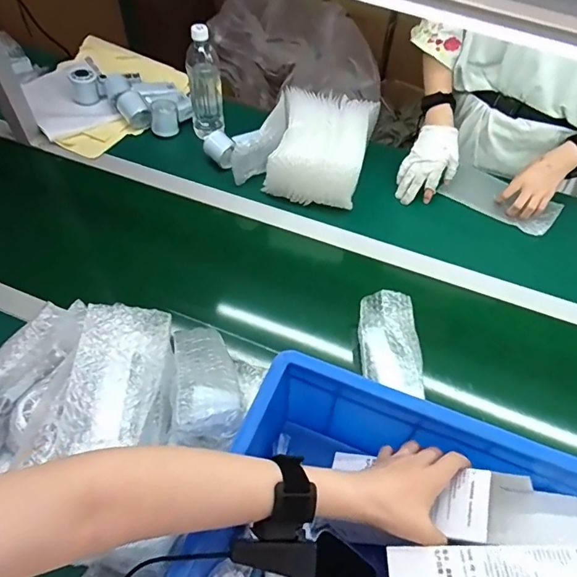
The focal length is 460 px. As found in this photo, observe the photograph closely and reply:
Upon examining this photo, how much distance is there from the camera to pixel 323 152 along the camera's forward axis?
778 millimetres

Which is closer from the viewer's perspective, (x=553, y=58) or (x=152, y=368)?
(x=152, y=368)

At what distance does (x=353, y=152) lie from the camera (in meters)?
0.790

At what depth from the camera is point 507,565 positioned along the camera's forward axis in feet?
1.173

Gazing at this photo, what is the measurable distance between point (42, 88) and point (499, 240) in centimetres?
101.4

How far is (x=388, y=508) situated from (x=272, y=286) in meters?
0.703

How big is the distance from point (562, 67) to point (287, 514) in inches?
31.29

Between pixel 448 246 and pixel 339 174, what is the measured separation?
0.881 feet

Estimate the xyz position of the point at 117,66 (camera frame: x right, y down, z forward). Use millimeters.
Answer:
(-393, -511, 1053)

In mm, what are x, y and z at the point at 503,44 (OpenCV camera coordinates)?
(371, -421, 790)

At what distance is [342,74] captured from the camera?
63.05 inches

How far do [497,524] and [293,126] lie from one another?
68.3 centimetres

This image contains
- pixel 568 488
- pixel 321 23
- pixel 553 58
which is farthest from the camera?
pixel 321 23

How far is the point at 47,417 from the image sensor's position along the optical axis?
0.462 metres

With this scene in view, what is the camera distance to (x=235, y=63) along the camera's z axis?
1788 millimetres

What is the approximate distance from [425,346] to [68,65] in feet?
3.637

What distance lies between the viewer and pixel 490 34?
79.9cm

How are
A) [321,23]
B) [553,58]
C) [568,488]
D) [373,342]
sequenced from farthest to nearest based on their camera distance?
[321,23]
[553,58]
[373,342]
[568,488]

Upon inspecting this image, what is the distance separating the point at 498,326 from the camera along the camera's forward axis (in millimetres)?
1064

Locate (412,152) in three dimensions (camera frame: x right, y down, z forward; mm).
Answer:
(240, -262, 882)

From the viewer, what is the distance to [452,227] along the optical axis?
0.887m

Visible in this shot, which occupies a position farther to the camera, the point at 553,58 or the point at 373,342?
the point at 553,58

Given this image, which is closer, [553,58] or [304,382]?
[304,382]
